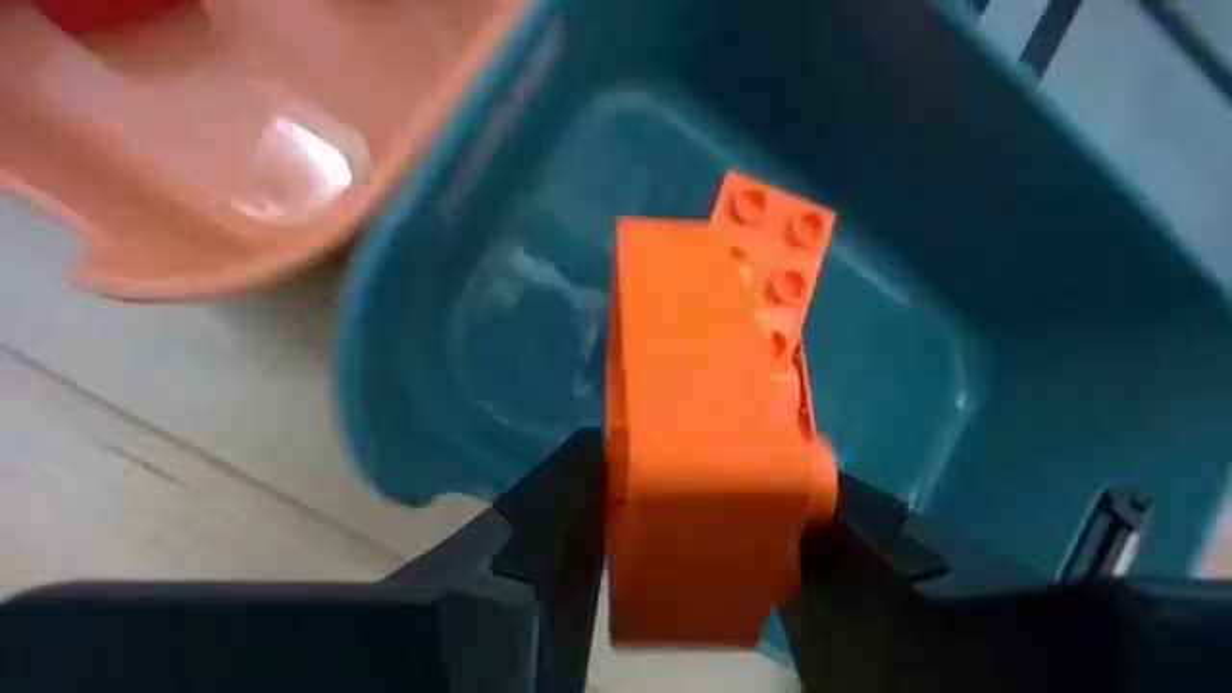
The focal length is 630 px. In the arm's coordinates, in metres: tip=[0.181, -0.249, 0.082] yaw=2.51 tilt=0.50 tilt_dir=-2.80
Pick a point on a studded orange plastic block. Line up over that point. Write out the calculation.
Studded orange plastic block: pixel (711, 412)
Where the gripper would land: (575, 423)
Error right in the picture: about -0.008 m (as if seen from straight overhead; perspective puts the point's pixel right of the landing spot)
Error up in the picture: about 0.010 m
Picture right, in the arm's axes = (cos(yaw), sin(yaw)) = (cos(2.51), sin(2.51)) = (-0.807, 0.590)
Picture up, in the arm's axes = (-sin(yaw), cos(yaw)) = (-0.590, -0.807)
Move = error right * picture right + error up * picture up = -0.008 * (-0.807, 0.590) + 0.010 * (-0.590, -0.807) = (0.001, -0.013) m
New position = tip + move = (0.181, -0.249) + (0.001, -0.013) = (0.182, -0.262) m
Length of the move = sqrt(0.001^2 + (-0.013)^2) = 0.013 m
Lined up already (within 0.02 m)? 0.013 < 0.02, so yes
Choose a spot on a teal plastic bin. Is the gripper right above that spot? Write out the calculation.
Teal plastic bin: pixel (1001, 289)
Where the gripper would land: (575, 423)
Error right in the picture: about 0.150 m
Error up in the picture: about 0.045 m
Picture right, in the arm's axes = (cos(yaw), sin(yaw)) = (cos(2.51), sin(2.51)) = (-0.807, 0.590)
Picture up, in the arm's axes = (-sin(yaw), cos(yaw)) = (-0.590, -0.807)
Move = error right * picture right + error up * picture up = 0.150 * (-0.807, 0.590) + 0.045 * (-0.590, -0.807) = (-0.148, 0.052) m
New position = tip + move = (0.181, -0.249) + (-0.148, 0.052) = (0.033, -0.197) m
Length of the move = sqrt((-0.148)^2 + 0.052^2) = 0.157 m
Lined up (within 0.02 m)? 0.157 >= 0.02, so no
